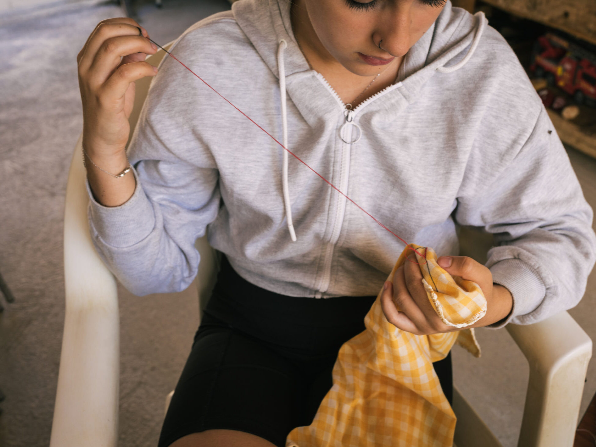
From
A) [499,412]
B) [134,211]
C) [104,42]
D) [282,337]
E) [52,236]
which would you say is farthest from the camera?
[52,236]

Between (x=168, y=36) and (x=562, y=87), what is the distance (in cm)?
248

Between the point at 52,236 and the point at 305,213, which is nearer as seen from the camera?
the point at 305,213

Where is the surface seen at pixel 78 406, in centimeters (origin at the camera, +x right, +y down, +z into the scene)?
(-28, 24, 64)

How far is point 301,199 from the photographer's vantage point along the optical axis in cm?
79

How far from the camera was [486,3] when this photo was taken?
7.56 ft

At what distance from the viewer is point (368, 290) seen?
0.84 m

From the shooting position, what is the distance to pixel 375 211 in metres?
0.78

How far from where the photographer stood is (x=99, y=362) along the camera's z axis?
2.29 ft

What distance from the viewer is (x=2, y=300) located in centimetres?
170

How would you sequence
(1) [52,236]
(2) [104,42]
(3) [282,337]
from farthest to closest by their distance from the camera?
1. (1) [52,236]
2. (3) [282,337]
3. (2) [104,42]

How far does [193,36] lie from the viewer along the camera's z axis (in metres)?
0.75

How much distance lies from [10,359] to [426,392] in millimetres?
1353

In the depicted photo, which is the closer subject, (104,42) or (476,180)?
(104,42)

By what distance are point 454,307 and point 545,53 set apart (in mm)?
1981

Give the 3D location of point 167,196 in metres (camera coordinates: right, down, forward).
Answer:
(-0.21, -0.04, 0.78)

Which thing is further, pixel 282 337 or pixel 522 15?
pixel 522 15

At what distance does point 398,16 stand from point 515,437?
3.65 feet

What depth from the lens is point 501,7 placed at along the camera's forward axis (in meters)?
2.04

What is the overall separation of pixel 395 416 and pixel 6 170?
7.43 feet

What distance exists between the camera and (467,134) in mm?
696

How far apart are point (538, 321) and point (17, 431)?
1.32m

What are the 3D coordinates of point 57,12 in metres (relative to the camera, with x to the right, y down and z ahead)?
(-2.01, -1.77, 4.16)
